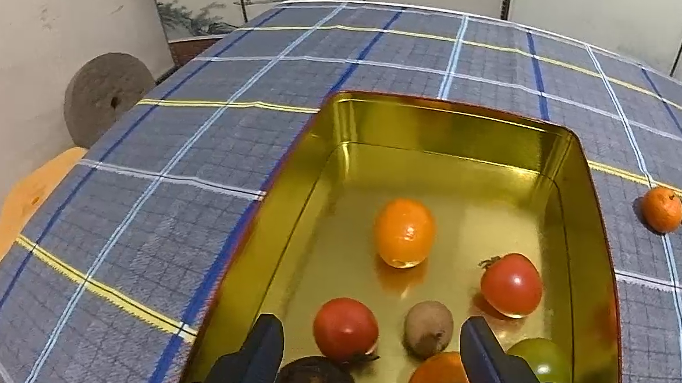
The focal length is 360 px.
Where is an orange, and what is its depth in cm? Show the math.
Position in the image: (405, 226)
Opposite edges: (395, 267), (412, 200)
Size in pixels = sqrt((412 - 395)^2 + (267 - 200)^2) = 69 px
Real size: about 3.8 cm
Depth = focal length * real size / size in pixels = 360 * 3.8 / 69 = 19.8 cm
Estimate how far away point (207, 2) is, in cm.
114.1
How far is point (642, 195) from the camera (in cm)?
24.0
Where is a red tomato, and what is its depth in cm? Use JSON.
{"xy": [512, 286], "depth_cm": 16.7}
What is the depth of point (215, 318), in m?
0.142
